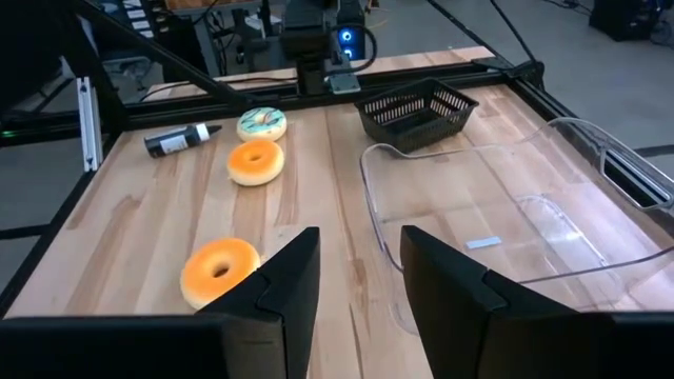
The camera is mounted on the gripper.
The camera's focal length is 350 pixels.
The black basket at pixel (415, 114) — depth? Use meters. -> about 0.582 meters
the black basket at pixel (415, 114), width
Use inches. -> about 6.5 inches
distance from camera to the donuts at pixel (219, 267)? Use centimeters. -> about 36.1 centimeters
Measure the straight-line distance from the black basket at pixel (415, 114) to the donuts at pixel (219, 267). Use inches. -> about 15.7 inches
